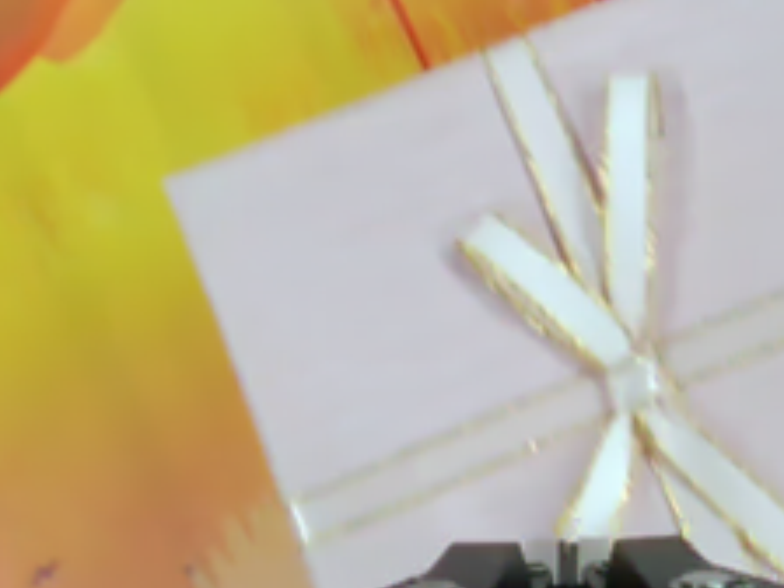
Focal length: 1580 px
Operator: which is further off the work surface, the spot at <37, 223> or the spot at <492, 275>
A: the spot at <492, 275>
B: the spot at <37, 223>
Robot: A: the spot at <492, 275>
